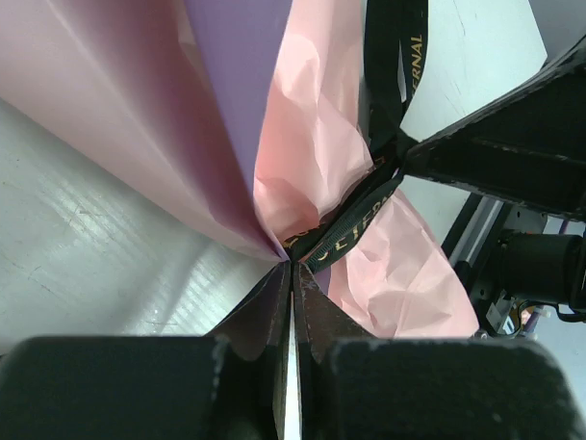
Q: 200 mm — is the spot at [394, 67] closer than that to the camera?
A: Nope
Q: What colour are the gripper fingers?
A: black
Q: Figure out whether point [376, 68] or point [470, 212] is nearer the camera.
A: point [376, 68]
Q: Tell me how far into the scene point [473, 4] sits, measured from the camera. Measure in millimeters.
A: 360
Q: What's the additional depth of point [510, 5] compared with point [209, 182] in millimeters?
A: 254
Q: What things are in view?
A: pink and purple wrapping, black ribbon, black gripper, white table
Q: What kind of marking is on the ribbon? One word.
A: lettering
